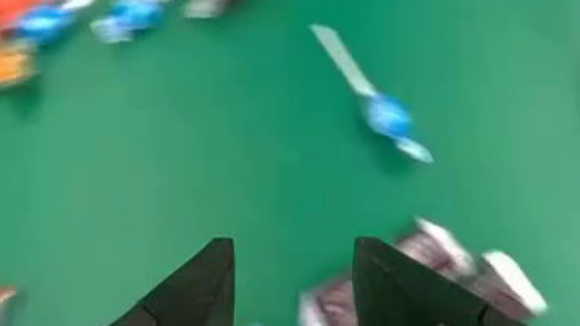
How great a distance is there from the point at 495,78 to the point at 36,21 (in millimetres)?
265

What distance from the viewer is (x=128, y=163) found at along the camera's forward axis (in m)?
0.262

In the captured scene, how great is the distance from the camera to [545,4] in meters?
0.360

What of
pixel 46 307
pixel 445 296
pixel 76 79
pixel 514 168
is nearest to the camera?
pixel 445 296

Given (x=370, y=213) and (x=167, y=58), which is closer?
(x=370, y=213)

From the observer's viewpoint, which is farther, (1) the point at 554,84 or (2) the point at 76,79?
(1) the point at 554,84

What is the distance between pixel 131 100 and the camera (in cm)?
27.8

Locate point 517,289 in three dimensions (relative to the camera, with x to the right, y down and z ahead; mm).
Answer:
(104, 59, 253)

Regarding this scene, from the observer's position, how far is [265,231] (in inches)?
10.17

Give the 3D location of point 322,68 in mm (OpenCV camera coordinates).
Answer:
(17, -54, 308)

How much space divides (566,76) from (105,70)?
0.892 ft

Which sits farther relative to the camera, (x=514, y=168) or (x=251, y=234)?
(x=514, y=168)

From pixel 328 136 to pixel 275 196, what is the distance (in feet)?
0.154

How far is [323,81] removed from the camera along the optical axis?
11.98 inches

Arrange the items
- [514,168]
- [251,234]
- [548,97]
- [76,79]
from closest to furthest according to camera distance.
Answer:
[251,234]
[76,79]
[514,168]
[548,97]

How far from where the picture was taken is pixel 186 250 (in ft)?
0.811

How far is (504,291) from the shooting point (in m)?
0.252

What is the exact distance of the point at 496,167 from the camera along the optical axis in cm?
29.8

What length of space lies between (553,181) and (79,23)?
280mm

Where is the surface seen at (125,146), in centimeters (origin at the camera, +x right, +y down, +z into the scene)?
(-8.7, -0.9, 26.6)

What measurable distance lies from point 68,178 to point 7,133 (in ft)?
0.142

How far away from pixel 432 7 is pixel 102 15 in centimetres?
20.4

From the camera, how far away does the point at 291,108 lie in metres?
0.293
